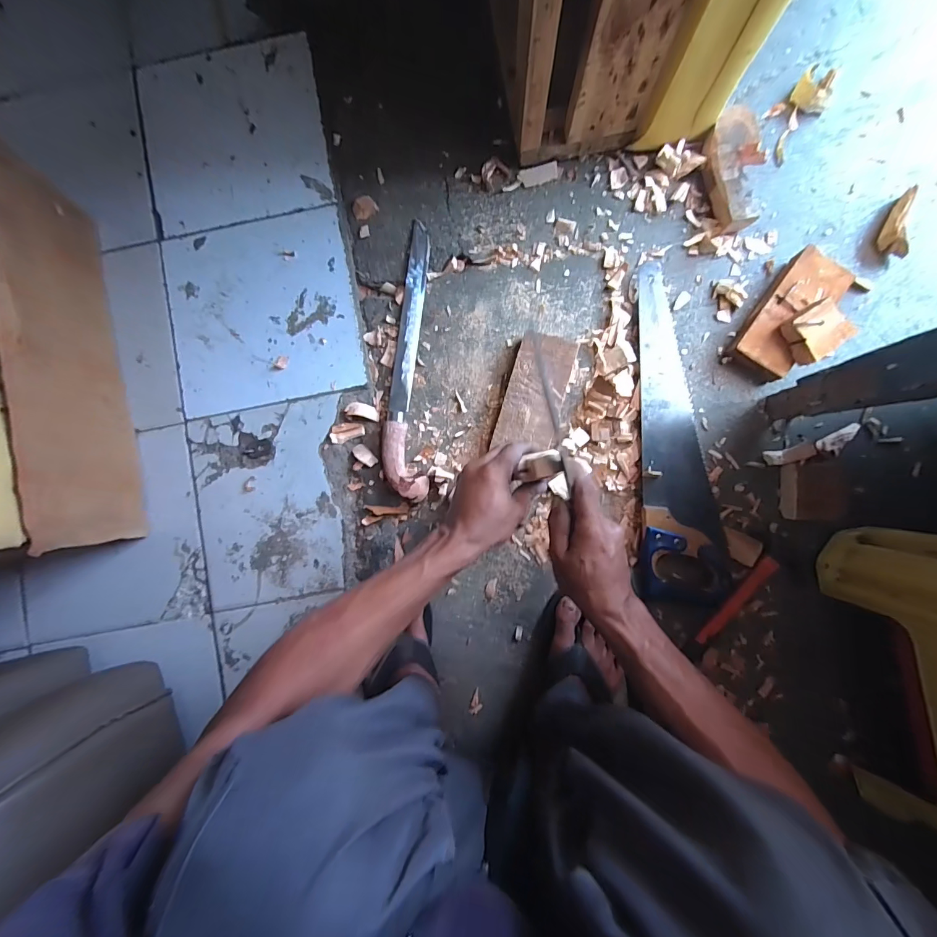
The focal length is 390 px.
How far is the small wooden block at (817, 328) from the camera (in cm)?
52.8
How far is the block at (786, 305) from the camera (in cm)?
55.9
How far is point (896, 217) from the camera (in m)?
0.55
